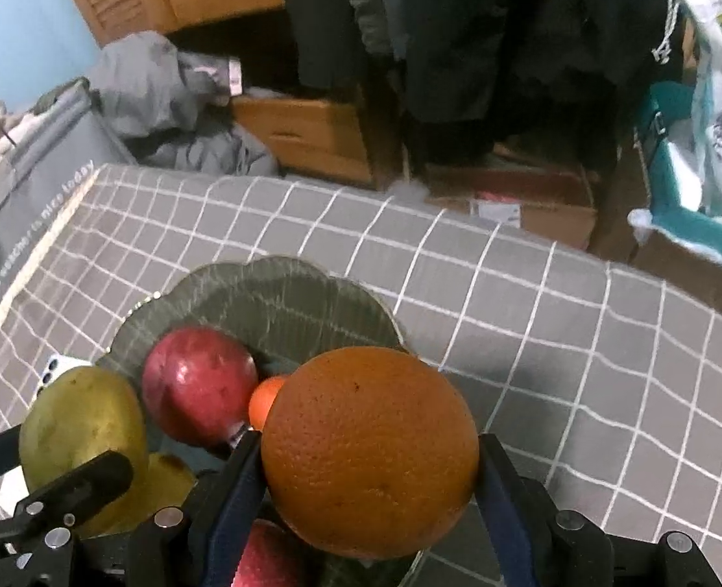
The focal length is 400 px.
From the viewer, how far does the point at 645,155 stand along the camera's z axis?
13.79 inches

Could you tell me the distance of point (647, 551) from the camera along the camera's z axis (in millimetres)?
55

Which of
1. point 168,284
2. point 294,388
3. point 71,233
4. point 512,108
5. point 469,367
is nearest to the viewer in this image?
point 294,388

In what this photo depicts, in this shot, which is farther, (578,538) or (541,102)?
(541,102)

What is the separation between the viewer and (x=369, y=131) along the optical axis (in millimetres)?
707

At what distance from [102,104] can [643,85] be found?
0.827m

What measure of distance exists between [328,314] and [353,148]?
56.1 cm

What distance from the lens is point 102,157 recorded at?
1.457ft

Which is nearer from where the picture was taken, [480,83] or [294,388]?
[294,388]

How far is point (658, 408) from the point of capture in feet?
0.552

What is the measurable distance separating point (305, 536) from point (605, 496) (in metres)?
0.152

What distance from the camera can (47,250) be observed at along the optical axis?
37.9 centimetres

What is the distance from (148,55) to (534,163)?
28.74 inches

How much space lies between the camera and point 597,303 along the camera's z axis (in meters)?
0.207

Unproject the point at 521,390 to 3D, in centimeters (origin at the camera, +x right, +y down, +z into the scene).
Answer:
(8.7, 5.0, 19.9)

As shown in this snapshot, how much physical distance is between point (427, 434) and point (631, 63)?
0.471m

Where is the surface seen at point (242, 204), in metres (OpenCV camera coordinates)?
(-0.100, -0.077, 0.324)

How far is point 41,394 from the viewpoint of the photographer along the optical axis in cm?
13.0

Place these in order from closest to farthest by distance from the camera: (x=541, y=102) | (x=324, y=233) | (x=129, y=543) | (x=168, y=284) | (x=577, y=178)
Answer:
1. (x=129, y=543)
2. (x=324, y=233)
3. (x=168, y=284)
4. (x=541, y=102)
5. (x=577, y=178)

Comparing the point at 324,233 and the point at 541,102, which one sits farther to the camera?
the point at 541,102

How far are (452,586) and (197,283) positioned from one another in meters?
0.249

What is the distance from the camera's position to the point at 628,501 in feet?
0.484

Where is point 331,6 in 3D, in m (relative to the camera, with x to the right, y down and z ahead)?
(-0.038, -0.367, 0.412)
